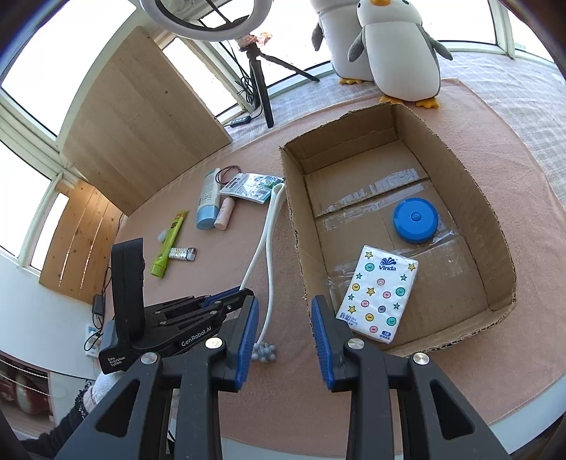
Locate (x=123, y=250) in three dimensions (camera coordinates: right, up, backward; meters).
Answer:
(-0.125, -0.004, -0.137)

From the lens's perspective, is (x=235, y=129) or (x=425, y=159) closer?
(x=425, y=159)

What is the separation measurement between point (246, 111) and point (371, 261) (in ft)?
1.779

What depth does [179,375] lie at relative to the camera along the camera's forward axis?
0.062m

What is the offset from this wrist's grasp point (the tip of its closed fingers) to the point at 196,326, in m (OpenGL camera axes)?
(-0.075, -0.032, -0.035)

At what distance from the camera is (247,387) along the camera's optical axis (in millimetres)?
221

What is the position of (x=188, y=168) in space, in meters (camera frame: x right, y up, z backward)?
(-0.265, 0.213, -0.536)

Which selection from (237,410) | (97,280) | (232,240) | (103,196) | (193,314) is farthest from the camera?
(103,196)

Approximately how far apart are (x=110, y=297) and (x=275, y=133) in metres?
0.676

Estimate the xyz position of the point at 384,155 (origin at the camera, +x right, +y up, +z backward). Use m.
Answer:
(0.133, 0.120, -0.249)

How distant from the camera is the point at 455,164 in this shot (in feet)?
0.481

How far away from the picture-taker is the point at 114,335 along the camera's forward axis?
12.7 cm

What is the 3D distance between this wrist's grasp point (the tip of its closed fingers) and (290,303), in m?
0.117

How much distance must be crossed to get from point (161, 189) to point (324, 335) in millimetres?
673

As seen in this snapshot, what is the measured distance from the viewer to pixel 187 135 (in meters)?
0.453

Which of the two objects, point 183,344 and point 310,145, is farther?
point 310,145

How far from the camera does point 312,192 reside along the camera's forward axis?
0.922 feet

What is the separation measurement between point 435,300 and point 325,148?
0.225 m

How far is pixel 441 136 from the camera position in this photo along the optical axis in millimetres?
221

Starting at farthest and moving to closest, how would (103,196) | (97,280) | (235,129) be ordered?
(103,196)
(97,280)
(235,129)

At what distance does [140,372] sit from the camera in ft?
0.181

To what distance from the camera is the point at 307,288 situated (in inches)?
6.77

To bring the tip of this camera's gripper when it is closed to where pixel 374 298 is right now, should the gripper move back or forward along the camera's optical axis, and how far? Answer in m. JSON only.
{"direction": "forward", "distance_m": 0.037}

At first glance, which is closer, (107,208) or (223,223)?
(223,223)

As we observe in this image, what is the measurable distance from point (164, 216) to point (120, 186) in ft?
0.970

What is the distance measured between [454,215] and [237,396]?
1.071 feet

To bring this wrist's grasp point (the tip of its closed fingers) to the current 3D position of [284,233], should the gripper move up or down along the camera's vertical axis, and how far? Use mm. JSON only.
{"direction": "up", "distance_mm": 52}
